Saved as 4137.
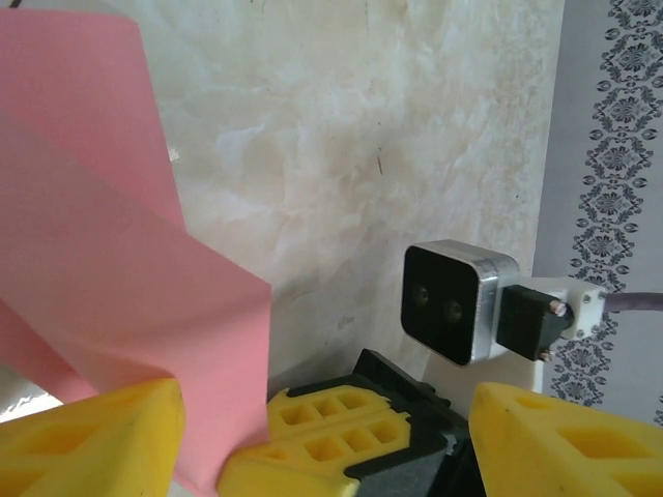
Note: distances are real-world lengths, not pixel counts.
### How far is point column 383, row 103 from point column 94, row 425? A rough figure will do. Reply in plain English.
It's about 17 centimeters.

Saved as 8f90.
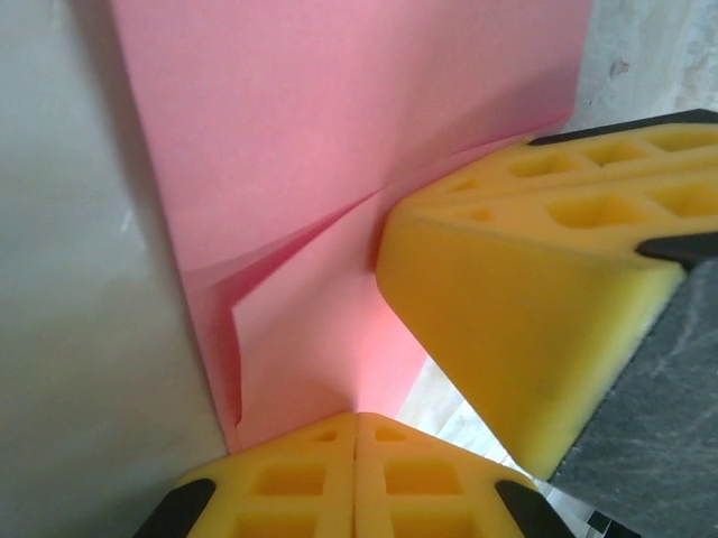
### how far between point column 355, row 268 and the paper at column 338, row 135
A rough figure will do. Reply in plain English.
Estimated: 2 centimeters.

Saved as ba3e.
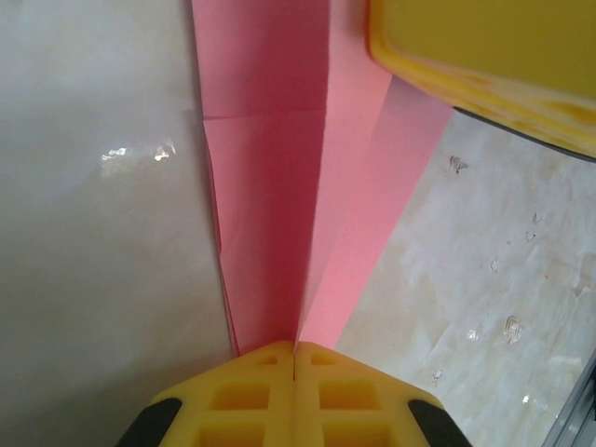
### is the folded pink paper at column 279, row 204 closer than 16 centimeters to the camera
Yes

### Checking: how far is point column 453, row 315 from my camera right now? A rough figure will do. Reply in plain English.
I'd estimate 15 centimeters.

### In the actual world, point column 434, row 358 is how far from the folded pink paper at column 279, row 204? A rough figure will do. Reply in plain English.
Best guess: 10 centimeters.

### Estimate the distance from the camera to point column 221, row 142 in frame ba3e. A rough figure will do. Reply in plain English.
8 centimeters, roughly.

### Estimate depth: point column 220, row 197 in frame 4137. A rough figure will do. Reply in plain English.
That's 13 centimeters.

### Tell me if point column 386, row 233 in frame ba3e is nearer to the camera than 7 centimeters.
No

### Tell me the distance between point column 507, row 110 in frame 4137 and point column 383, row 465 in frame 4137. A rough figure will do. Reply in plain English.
33 centimeters or so.

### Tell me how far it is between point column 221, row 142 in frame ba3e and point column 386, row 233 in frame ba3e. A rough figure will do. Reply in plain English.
6 centimeters or so.

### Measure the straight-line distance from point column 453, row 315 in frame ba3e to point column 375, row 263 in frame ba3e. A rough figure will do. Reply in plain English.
They're about 5 centimeters apart.

